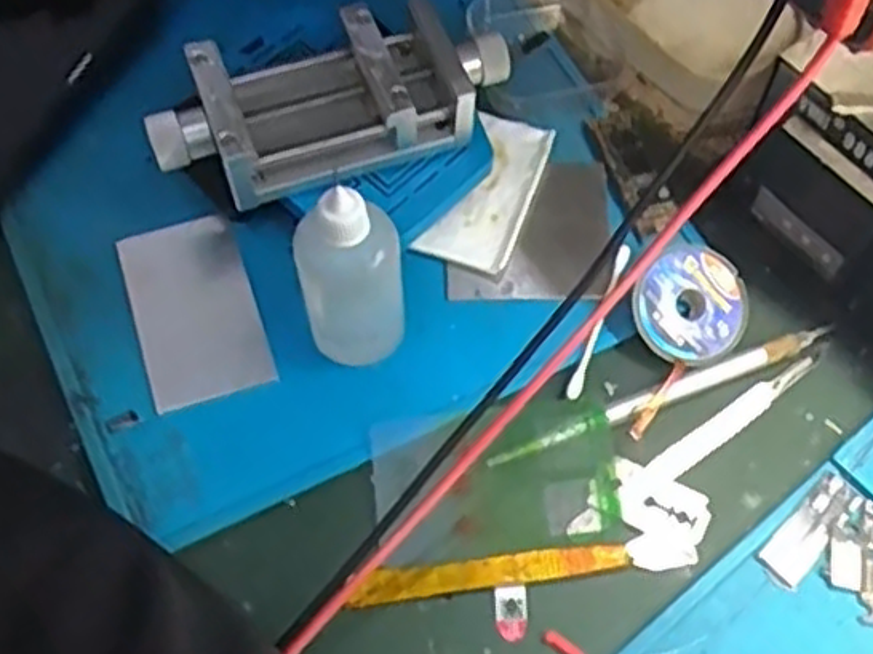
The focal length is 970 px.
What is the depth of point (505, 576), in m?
0.33
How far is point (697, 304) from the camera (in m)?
0.36
